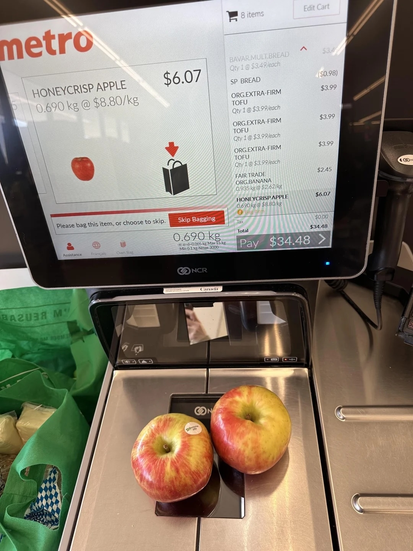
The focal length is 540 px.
The range from the camera to the spot at (145, 24) is fifty-four centimetres.
The estimated distance from the packaged food in bag at (32, 419) to the spot at (73, 11) is fifty-five centimetres.
The actual distance between the spot at (13, 197) and the spot at (145, 24) is close to twenty-four centimetres.
Between the packaged food in bag at (32, 419) and the spot at (73, 11), the object deeper in the scene is the packaged food in bag at (32, 419).
From where the picture was taken, the spot at (13, 197) is about sixty-two centimetres away.
From the lens, the spot at (248, 340) is about seventy-three centimetres away.
